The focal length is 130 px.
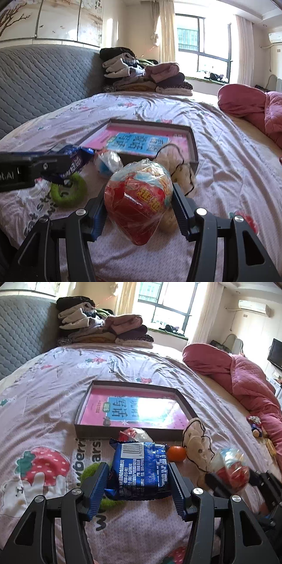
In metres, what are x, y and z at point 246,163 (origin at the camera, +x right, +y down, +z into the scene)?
(0.299, 0.055, 0.285)

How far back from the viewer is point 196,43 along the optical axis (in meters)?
2.589

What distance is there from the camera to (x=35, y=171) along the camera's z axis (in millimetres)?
75

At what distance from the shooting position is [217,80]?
8.220ft

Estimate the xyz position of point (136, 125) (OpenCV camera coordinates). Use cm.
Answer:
(-1.7, -5.5, 48.9)

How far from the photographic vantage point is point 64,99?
2.962ft

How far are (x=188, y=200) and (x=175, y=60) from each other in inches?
111.76

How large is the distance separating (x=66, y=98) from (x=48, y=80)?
23.8cm

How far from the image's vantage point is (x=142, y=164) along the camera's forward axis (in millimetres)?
109

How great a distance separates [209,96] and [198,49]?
94.96 inches

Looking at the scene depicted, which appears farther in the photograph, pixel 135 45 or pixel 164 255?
pixel 135 45

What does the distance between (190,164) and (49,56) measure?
1.139 metres

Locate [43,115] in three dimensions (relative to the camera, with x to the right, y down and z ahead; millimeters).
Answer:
(-654, -187, 706)

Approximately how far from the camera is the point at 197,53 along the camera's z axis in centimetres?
270.3

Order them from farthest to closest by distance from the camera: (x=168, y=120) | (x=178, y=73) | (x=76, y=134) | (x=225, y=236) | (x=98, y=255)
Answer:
(x=178, y=73) → (x=168, y=120) → (x=76, y=134) → (x=98, y=255) → (x=225, y=236)

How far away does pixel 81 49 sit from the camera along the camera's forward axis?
104.9 centimetres

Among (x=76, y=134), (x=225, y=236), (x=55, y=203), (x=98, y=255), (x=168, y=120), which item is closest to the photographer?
(x=225, y=236)

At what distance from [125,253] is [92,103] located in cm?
85.5

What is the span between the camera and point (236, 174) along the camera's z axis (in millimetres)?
248

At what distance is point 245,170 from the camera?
26.4cm

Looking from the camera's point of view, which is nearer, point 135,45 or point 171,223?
point 171,223

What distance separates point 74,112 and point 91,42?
1431 millimetres

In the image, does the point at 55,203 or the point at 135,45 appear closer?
the point at 55,203
